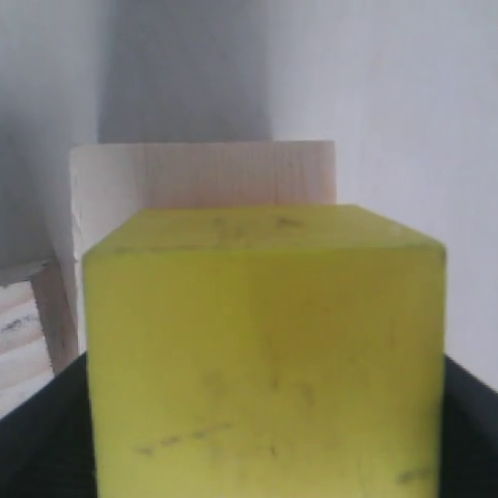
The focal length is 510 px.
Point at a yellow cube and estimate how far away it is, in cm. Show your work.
Location: (266, 341)
Edge pixels: (88, 351), (442, 351)
Size in the image = 442 − 88 = 354 px
Actual size ≈ 5.5 cm
Depth = focal length × actual size / size in the image = 510 × 5.5 / 354 = 7.9 cm
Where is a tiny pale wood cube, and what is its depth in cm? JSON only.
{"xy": [0, 336], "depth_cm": 17.3}
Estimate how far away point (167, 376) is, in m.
0.08
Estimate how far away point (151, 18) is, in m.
0.22
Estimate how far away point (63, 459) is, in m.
0.08
